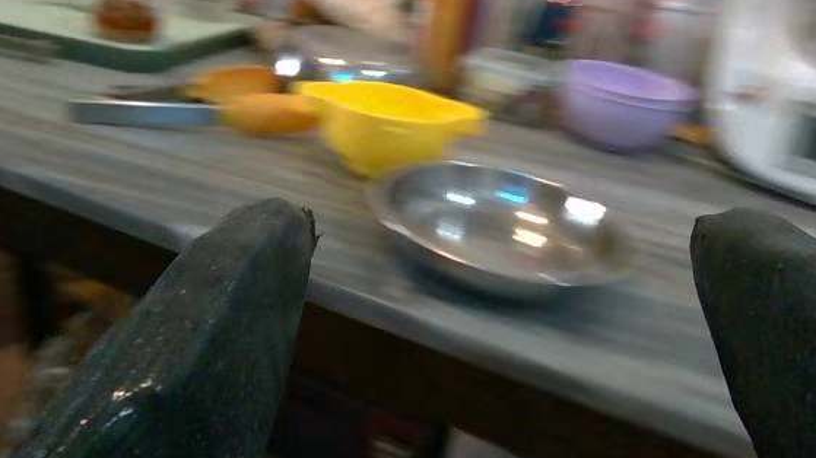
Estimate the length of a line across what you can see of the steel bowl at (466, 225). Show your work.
Actual span ~ 14.9 cm
Edges: (372, 207), (630, 258)
Span in the image = sqrt((630 - 372)**2 + (258 - 207)**2) = 263 px
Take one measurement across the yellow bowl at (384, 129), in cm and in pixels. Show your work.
Actual span ~ 11.3 cm
Edges: (323, 129), (482, 129)
Span in the image = 482 - 323 = 159 px
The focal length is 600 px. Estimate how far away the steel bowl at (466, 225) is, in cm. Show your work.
Depth = focal length * actual span / span in the image = 600 * 14.9 / 263 = 34.0 cm
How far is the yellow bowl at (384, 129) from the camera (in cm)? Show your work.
Depth = focal length * actual span / span in the image = 600 * 11.3 / 159 = 42.6 cm
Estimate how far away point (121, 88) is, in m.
0.531
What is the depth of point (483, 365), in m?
0.296
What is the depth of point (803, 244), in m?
0.080
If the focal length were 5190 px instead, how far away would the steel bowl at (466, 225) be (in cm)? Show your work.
Depth = focal length * actual span / span in the image = 5190 * 14.9 / 263 = 294.0 cm
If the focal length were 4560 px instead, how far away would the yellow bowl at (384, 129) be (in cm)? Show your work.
Depth = focal length * actual span / span in the image = 4560 * 11.3 / 159 = 324.1 cm
